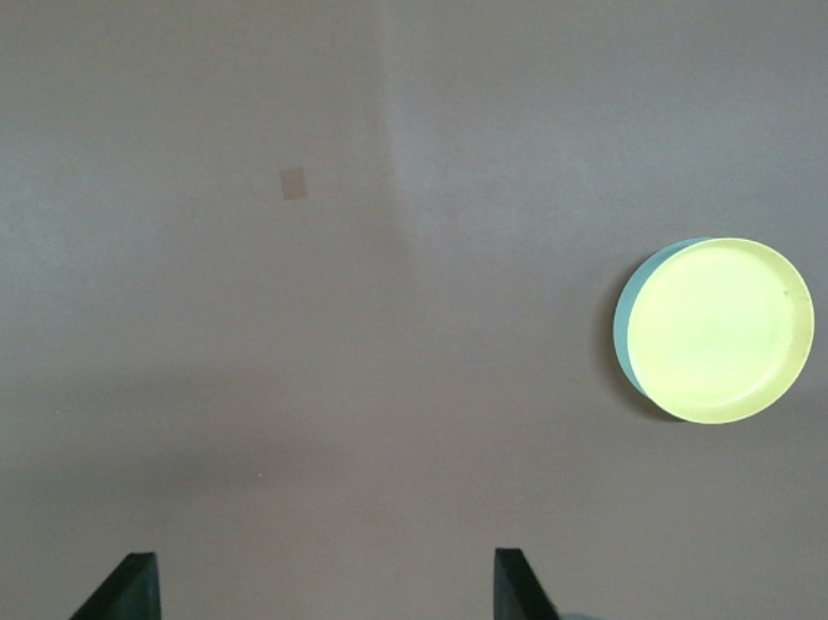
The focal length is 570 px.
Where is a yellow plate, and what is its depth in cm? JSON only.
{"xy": [721, 318], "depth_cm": 57.6}
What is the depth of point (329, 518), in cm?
61.1
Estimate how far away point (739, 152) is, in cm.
56.2
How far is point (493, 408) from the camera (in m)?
0.60
